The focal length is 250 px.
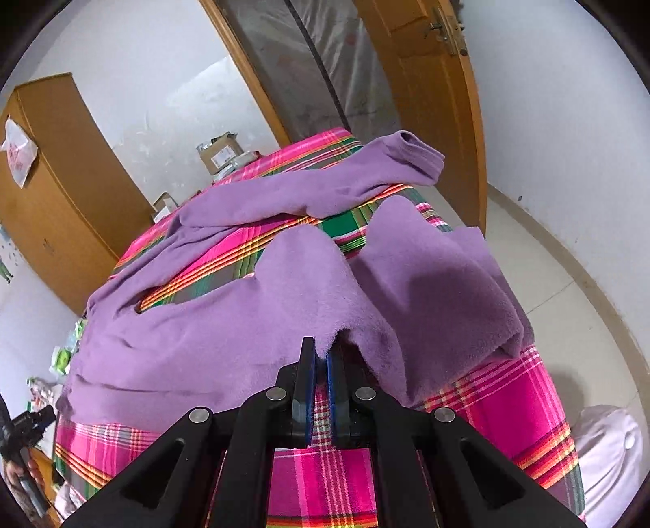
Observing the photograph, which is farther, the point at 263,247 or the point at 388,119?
the point at 388,119

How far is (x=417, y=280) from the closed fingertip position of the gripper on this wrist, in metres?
0.065

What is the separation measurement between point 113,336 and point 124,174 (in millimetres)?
1499

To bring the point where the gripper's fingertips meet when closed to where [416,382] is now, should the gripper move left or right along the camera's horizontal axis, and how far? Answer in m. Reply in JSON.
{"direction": "right", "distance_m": 0.047}

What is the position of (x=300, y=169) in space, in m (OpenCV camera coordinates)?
(-0.043, -0.194, 0.418)

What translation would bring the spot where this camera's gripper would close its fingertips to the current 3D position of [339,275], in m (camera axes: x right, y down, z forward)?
(0.007, -0.038, 0.011)

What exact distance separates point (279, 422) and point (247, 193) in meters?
0.314

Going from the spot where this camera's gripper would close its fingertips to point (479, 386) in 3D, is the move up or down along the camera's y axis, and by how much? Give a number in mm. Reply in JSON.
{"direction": "down", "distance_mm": 22}

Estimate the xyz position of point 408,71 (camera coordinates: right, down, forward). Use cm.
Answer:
(43.3, -107.0, 91.2)

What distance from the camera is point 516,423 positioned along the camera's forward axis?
0.275 ft

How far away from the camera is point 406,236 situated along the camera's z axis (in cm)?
16.1

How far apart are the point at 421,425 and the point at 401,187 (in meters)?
0.248

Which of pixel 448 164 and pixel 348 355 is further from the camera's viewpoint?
pixel 448 164

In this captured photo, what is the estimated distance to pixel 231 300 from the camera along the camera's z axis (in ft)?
0.681

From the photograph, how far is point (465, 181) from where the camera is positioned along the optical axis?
935mm

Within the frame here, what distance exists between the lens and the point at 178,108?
3.311 ft

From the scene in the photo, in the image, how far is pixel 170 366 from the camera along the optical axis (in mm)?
187

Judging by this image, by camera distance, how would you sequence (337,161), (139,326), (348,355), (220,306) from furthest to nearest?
(337,161) > (139,326) > (220,306) > (348,355)

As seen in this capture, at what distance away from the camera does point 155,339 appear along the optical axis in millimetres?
225

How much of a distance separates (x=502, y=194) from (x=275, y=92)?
59.34 inches

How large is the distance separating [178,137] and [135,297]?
4.298 feet

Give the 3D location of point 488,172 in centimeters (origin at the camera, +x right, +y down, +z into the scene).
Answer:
(92.5, -59.3, 109.9)

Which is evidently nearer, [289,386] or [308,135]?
[289,386]

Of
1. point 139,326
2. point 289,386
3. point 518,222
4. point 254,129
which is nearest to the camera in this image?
point 289,386

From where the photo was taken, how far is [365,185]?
264 millimetres

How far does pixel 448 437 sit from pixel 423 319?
0.273ft

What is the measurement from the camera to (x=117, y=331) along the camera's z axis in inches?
10.83
